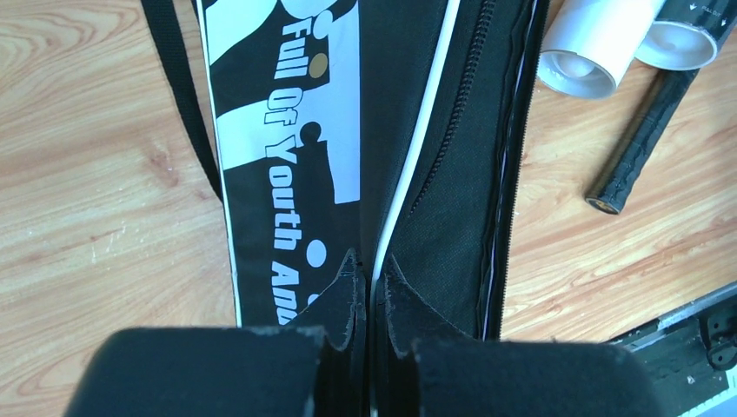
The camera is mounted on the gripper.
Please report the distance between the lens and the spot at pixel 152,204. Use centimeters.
26

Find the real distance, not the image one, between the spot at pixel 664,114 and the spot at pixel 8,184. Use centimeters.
51

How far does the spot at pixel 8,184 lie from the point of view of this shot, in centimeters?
24

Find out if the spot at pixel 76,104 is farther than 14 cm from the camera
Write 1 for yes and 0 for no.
1

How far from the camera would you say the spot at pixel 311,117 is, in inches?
7

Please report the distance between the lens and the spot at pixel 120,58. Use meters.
0.25

